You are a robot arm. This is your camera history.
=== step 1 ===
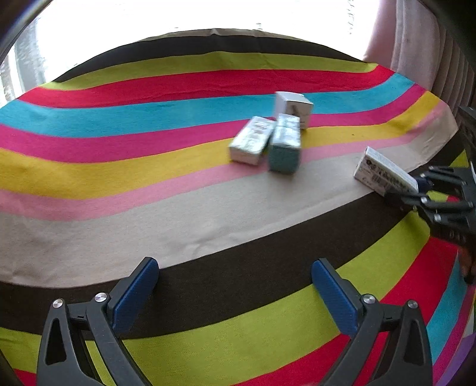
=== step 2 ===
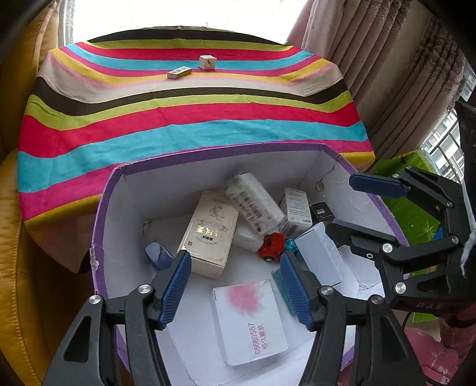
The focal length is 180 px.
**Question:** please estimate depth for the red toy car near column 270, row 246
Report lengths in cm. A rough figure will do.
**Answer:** 23

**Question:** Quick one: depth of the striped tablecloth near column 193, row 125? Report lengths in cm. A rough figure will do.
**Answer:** 25

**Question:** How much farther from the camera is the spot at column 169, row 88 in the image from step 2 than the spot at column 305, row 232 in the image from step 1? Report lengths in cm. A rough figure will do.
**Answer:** 19

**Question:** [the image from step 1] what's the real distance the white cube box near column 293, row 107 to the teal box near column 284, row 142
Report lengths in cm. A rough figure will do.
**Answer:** 8

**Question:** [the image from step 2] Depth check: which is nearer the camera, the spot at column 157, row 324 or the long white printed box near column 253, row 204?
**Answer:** spot at column 157, row 324

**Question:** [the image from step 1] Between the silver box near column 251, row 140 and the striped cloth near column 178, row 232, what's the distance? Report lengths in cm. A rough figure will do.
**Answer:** 10

